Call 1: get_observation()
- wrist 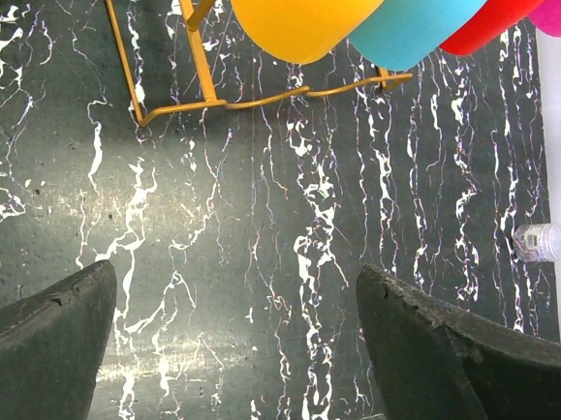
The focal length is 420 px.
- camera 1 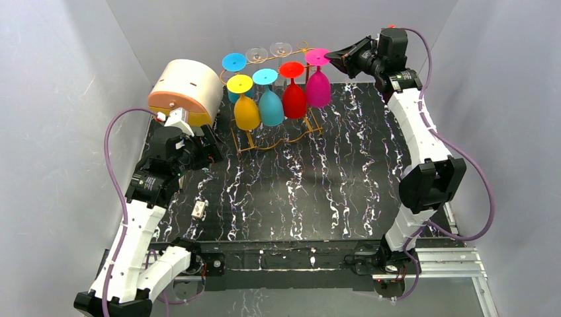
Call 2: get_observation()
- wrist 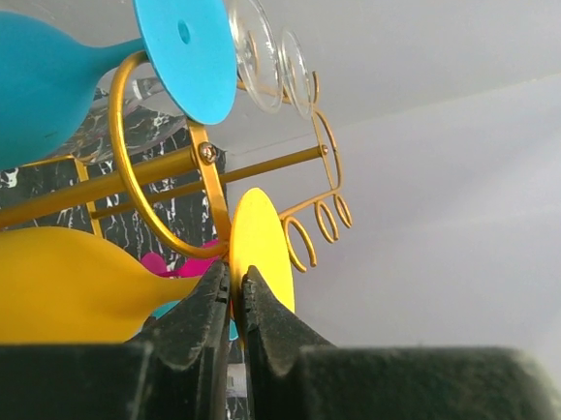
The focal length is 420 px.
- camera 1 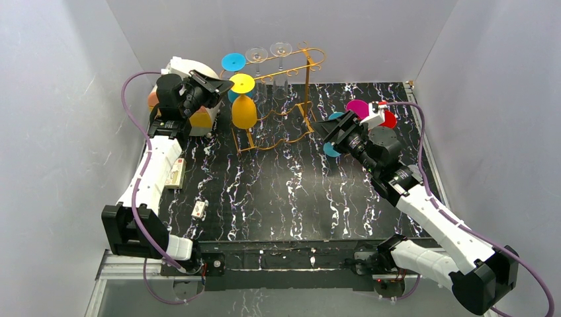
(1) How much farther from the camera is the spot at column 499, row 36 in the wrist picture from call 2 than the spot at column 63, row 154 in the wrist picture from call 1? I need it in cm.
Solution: 33.1 centimeters
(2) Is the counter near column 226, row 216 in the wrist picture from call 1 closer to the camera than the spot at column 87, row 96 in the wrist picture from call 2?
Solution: no
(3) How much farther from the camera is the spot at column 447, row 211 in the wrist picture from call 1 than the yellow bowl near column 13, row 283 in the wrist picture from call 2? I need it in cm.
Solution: 43.9 centimeters
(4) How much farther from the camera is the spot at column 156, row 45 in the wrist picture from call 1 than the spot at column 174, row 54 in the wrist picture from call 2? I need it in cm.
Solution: 25.2 centimeters
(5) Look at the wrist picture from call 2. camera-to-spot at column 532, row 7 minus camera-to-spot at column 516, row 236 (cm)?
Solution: -14.1 centimeters
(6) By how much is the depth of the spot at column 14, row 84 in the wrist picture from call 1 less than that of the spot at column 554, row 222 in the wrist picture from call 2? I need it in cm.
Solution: 41.8 centimeters
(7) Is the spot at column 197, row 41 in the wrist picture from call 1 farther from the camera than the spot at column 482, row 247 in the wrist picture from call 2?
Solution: no
